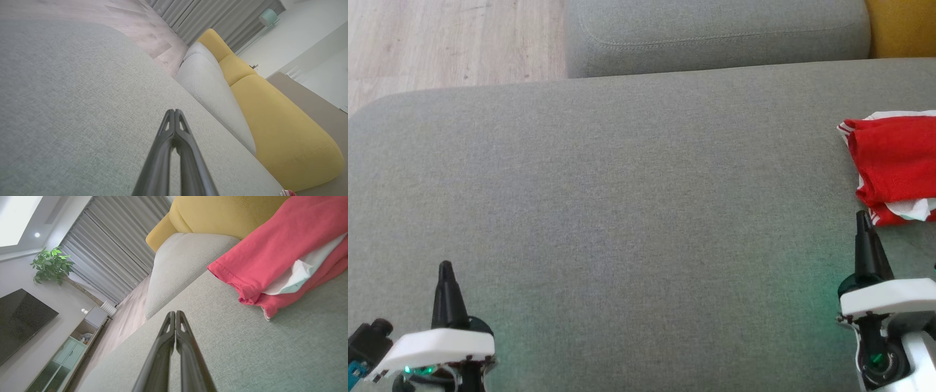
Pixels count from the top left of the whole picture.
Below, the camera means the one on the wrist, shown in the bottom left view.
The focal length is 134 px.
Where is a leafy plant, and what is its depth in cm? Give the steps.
Pixel: (51, 263)
Opposite edges: (38, 283), (61, 254)
Size in pixels = √((61 − 38)² + (283 − 254)²) = 37 px
Actual size ≈ 72.5 cm
Distance from the camera = focal length × actual size / size in pixels = 134 × 72.5 / 37 = 262.6 cm
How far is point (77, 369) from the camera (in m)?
2.268
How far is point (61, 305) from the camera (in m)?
2.620
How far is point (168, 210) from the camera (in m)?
3.072
